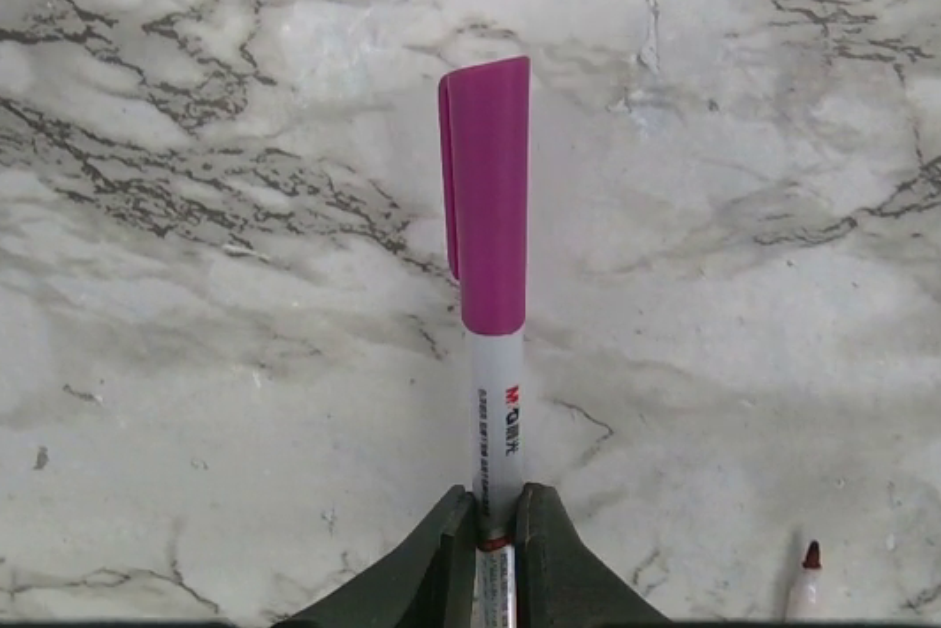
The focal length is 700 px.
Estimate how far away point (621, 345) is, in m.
0.149
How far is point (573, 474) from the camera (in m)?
0.161
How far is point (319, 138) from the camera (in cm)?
13.0
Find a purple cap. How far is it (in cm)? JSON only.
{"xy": [483, 99], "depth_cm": 9.3}
